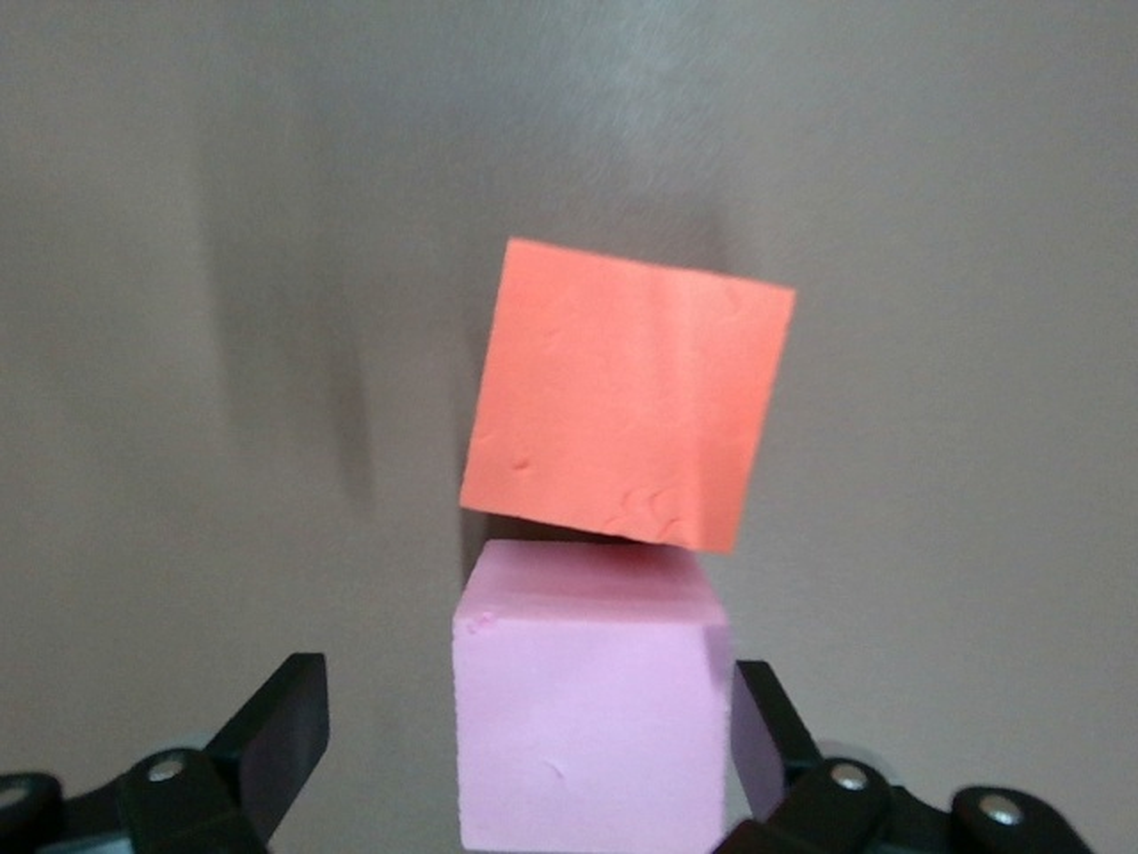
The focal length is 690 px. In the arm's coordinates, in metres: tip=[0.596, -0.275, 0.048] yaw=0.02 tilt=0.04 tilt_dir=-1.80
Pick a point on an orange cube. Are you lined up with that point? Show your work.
Orange cube: pixel (626, 401)
Spot straight below the gripper: (531, 695)
Offset right in the image ≈ 0.022 m
Offset up in the image ≈ 0.071 m
Image right, in the arm's axes = (cos(yaw), sin(yaw)) = (cos(0.02), sin(0.02)) = (1.000, 0.020)
Image up, in the arm's axes = (-sin(yaw), cos(yaw)) = (-0.020, 1.000)
Move = offset right * image right + offset up * image up = 0.022 * (1.000, 0.020) + 0.071 * (-0.020, 1.000) = (0.021, 0.071) m
Goal = tip + move = (0.596, -0.275) + (0.021, 0.071) = (0.617, -0.204) m
Length of the move = sqrt(0.021^2 + 0.071^2) = 0.074 m
Lined up (within 0.02 m)? 0.074 >= 0.02, so no
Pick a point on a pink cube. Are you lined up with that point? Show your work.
Pink cube: pixel (589, 710)
Spot straight below the gripper: (531, 695)
Offset right in the image ≈ 0.014 m
Offset up in the image ≈ 0.001 m
Image right, in the arm's axes = (cos(yaw), sin(yaw)) = (cos(0.02), sin(0.02)) = (1.000, 0.020)
Image up, in the arm's axes = (-sin(yaw), cos(yaw)) = (-0.020, 1.000)
Move = offset right * image right + offset up * image up = 0.014 * (1.000, 0.020) + 0.001 * (-0.020, 1.000) = (0.014, 0.001) m
Goal = tip + move = (0.596, -0.275) + (0.014, 0.001) = (0.610, -0.274) m
Length of the move = sqrt(0.014^2 + 0.001^2) = 0.014 m
Lined up (within 0.02 m)? 0.014 < 0.02, so yes
